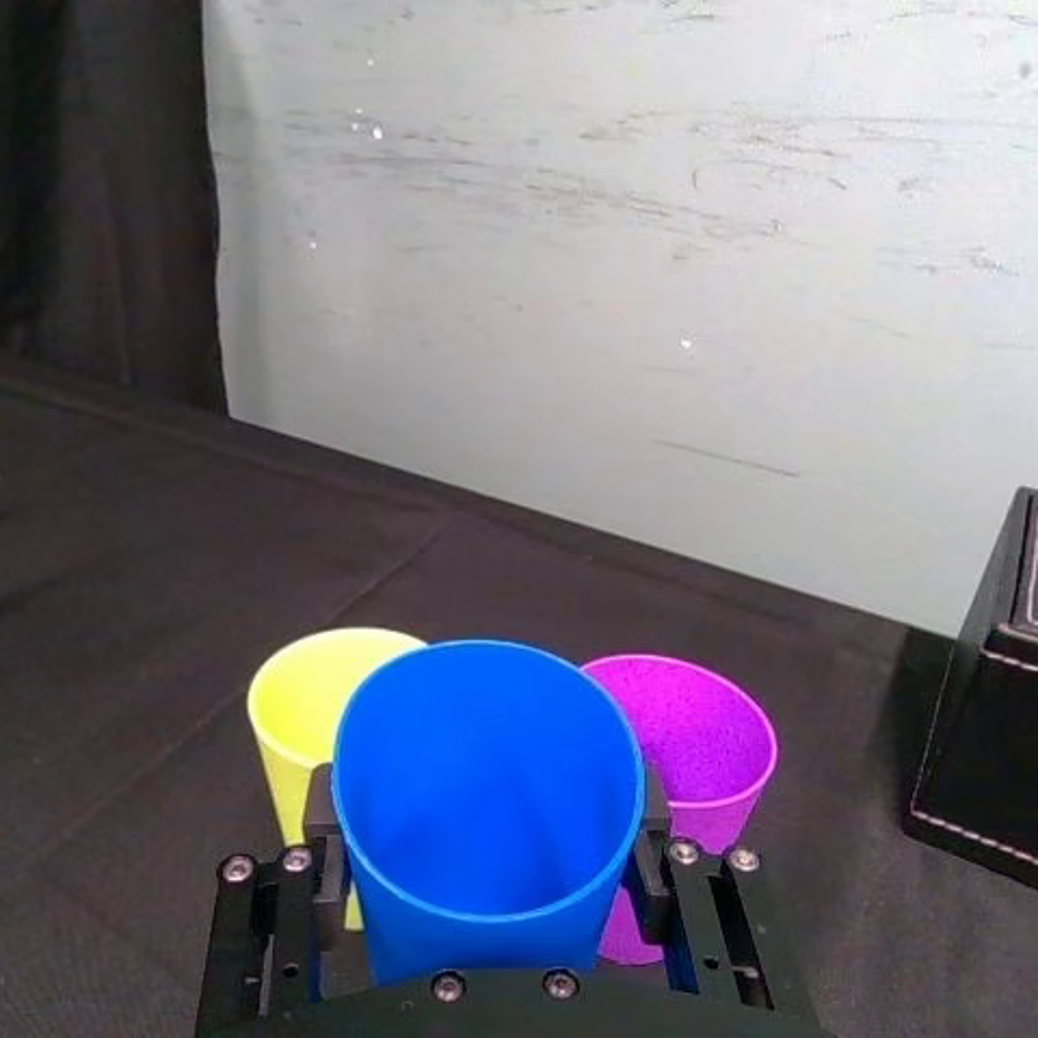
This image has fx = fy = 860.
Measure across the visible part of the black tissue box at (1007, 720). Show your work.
Physical span ≈ 14.0 cm
Opposite edges: (1007, 513), (1007, 874)
Span in the image = 874 - 513 = 361 px
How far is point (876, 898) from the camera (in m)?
0.290
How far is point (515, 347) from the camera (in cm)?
78.6
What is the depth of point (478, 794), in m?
0.187
